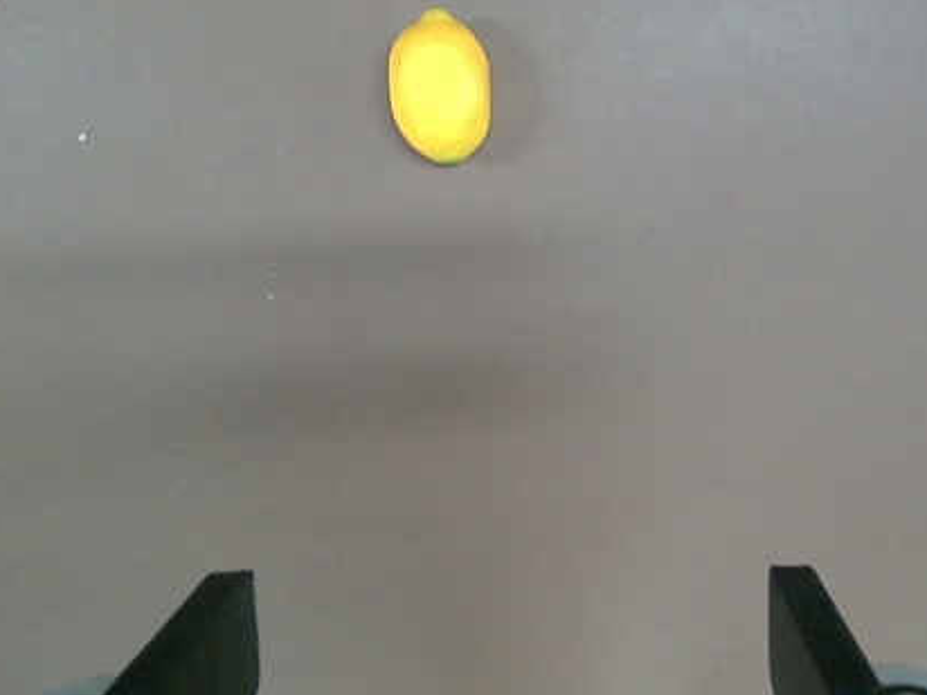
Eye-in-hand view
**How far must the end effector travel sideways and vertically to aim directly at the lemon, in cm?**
6.2 left, then 14.1 up

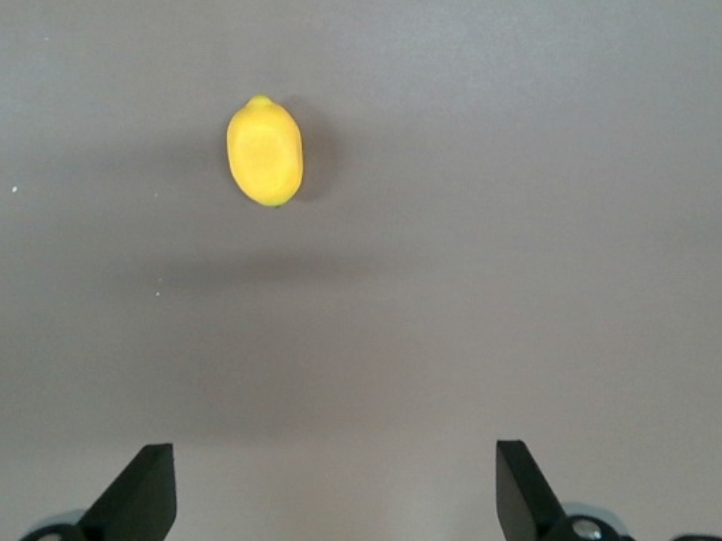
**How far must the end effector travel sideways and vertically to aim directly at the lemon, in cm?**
7.2 left, then 12.3 up

